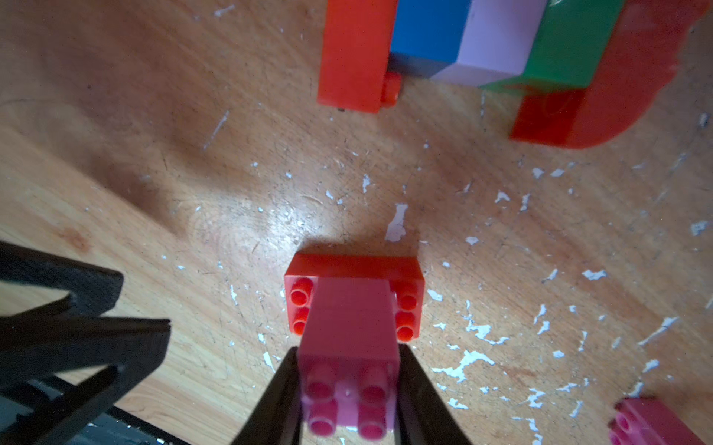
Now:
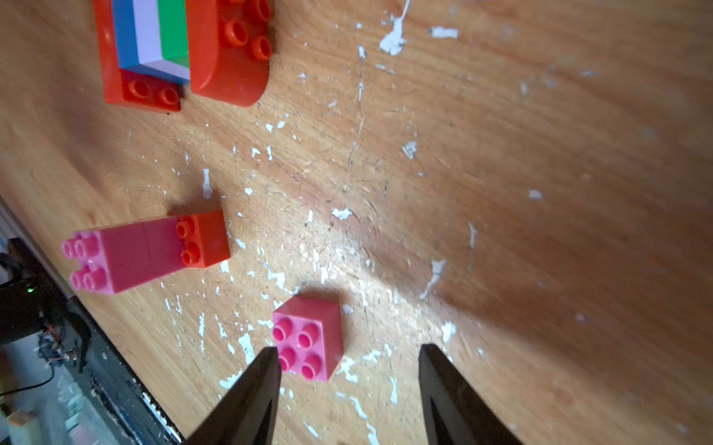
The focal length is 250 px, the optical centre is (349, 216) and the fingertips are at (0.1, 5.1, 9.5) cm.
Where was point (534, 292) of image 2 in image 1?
out of view
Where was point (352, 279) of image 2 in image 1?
[576, 330]
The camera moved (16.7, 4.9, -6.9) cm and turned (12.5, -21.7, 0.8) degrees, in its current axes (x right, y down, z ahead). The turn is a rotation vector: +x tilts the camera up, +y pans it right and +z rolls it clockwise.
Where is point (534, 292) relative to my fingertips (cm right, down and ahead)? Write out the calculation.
In image 1: out of view, so can't triangulate
Estimated depth ≈ 10.1 cm
Right of the camera ≈ 7.5 cm
Down from the camera ≈ 2.9 cm
From the fingertips = (right, down, depth) − fingertips = (7.5, 2.9, 10.1) − (0.1, 5.1, 9.5) = (7.4, -2.2, 0.6) cm
Is that point where the fingertips would close? no
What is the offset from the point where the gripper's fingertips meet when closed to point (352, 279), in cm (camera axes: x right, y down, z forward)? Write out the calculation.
In image 1: (576, 330)
Lens distortion: small
Corrected for the turn = (576, 330) rotated by (-12.5, 21.7, -0.8) degrees = (978, 533)
Shift in x = 978 − 352 = 626 px
Pixels from centre = 978 − 349 = 629 px
Depth = (focal length × move right − pixels from centre × move ahead) / shift = (250 × 16.7 − 629 × (-6.9)) / 626 = (4175 − (-4340.1)) / 626 = 8515.1 / 626 = 13.6 cm
Right of the camera ≈ 0.2 cm
Down from the camera ≈ 3.2 cm
From the fingertips = (right, down, depth) − fingertips = (0.2, 3.2, 13.6) − (0.1, 5.1, 9.5) = (0.1, -1.9, 4.1) cm
Is that point where the fingertips would close? no
